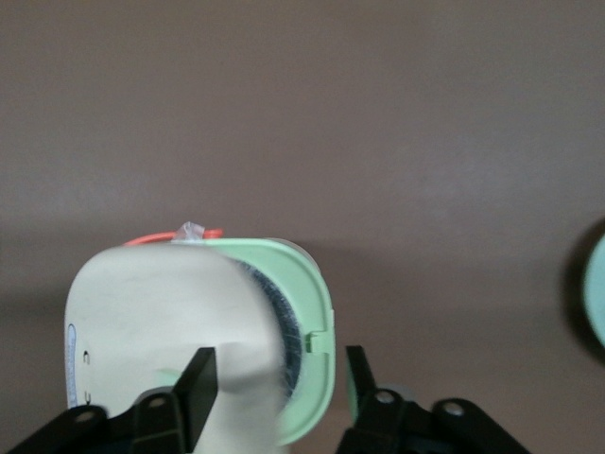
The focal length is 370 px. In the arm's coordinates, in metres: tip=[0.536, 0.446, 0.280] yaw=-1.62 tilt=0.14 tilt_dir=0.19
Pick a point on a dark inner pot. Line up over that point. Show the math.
Dark inner pot: pixel (286, 333)
Where the gripper would land: (298, 306)
Offset right in the image ≈ -0.008 m
Offset up in the image ≈ -0.017 m
Image right, in the arm's axes = (cos(yaw), sin(yaw)) = (cos(-1.62), sin(-1.62)) = (-0.049, -0.999)
Image up, in the arm's axes = (-sin(yaw), cos(yaw)) = (0.999, -0.049)
Move = offset right × image right + offset up × image up = -0.008 × (-0.049, -0.999) + (-0.017) × (0.999, -0.049) = (-0.017, 0.009) m
New position = tip + move = (0.536, 0.446) + (-0.017, 0.009) = (0.519, 0.455) m
Distance to move = √((-0.017)² + 0.009²) = 0.019 m
Lined up already (within 0.02 m)? 0.019 < 0.02, so yes
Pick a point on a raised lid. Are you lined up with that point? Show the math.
Raised lid: pixel (156, 312)
Where the gripper would land: (298, 306)
Offset right in the image ≈ -0.064 m
Offset up in the image ≈ 0.014 m
Image right, in the arm's axes = (cos(yaw), sin(yaw)) = (cos(-1.62), sin(-1.62)) = (-0.049, -0.999)
Image up, in the arm's axes = (-sin(yaw), cos(yaw)) = (0.999, -0.049)
Move = offset right × image right + offset up × image up = -0.064 × (-0.049, -0.999) + 0.014 × (0.999, -0.049) = (0.017, 0.063) m
New position = tip + move = (0.536, 0.446) + (0.017, 0.063) = (0.553, 0.509) m
Distance to move = √(0.017² + 0.063²) = 0.065 m
Lined up (within 0.02 m)? 0.065 ≥ 0.02, so no
